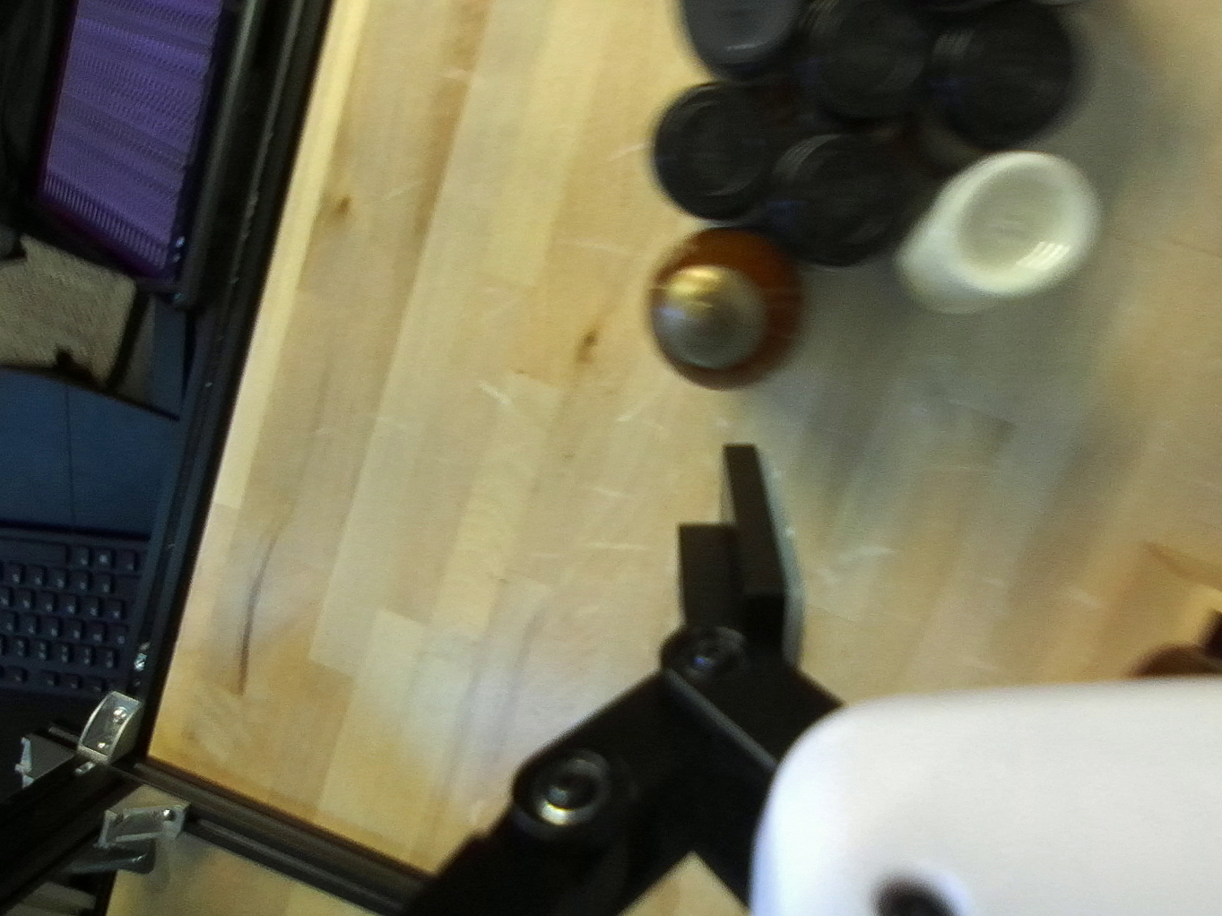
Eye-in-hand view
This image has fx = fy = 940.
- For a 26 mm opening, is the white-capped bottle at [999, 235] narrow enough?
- No
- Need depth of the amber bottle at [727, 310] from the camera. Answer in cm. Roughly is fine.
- 28 cm
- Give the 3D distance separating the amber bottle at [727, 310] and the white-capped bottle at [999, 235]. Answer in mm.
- 85 mm
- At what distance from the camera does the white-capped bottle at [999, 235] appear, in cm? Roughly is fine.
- 28 cm
